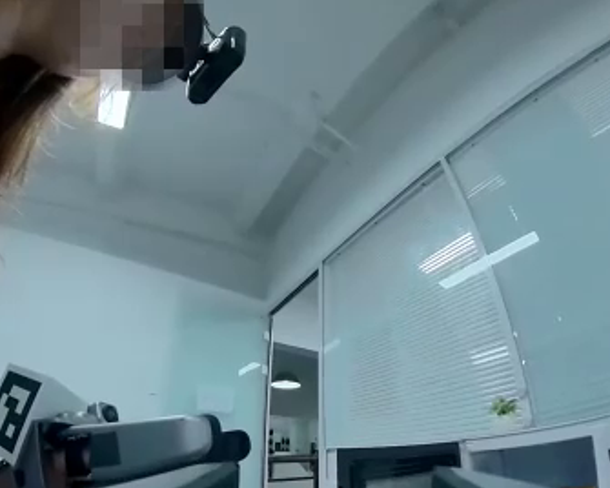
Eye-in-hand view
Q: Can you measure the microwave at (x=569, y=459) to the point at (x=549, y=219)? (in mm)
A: Approx. 777 mm.
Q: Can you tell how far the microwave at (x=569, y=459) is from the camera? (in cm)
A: Approx. 37.7 cm.
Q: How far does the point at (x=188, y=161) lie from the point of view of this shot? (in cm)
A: Approx. 265.4 cm.
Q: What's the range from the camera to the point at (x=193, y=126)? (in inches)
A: Approx. 95.0 in.
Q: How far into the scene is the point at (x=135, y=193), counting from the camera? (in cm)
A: Approx. 280.1 cm.
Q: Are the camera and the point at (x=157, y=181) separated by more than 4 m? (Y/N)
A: N.
